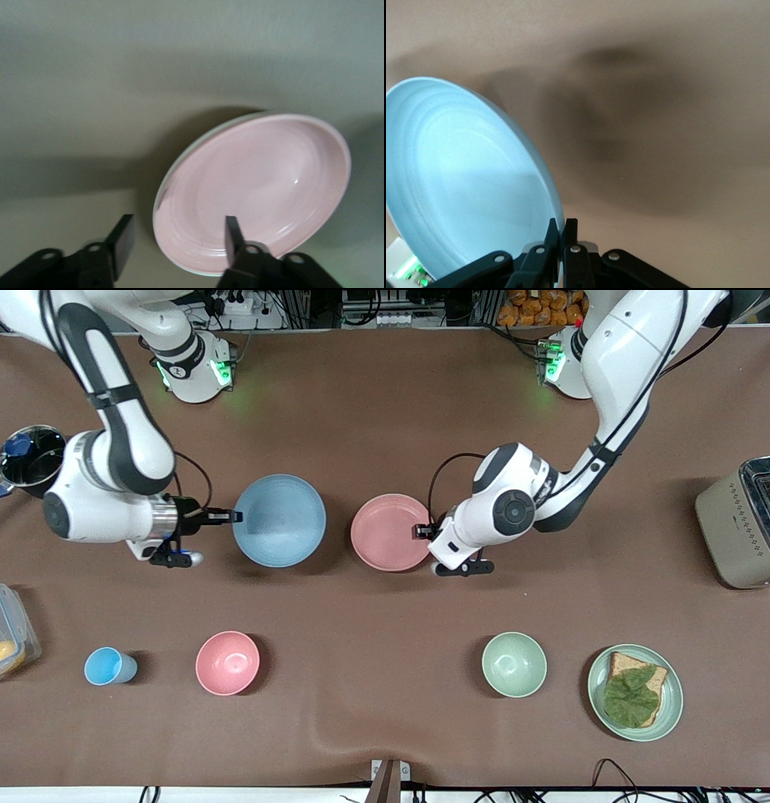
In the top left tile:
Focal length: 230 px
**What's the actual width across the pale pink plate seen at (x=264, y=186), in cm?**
19.7cm

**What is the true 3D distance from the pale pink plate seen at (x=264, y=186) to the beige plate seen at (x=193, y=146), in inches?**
3.8in

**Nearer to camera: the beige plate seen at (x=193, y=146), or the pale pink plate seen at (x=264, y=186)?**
the beige plate

